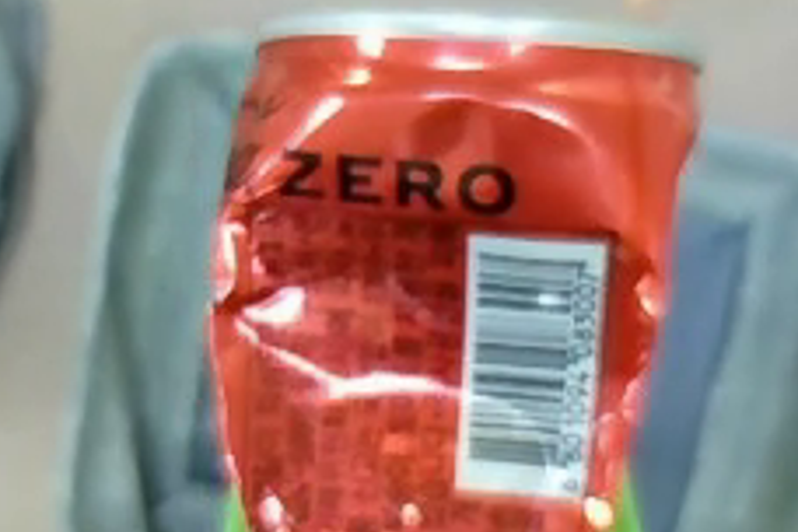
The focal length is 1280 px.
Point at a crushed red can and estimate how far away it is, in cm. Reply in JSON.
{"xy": [446, 236], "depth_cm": 11.3}
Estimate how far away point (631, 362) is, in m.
0.114
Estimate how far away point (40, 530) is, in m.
0.552
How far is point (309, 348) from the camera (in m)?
0.118
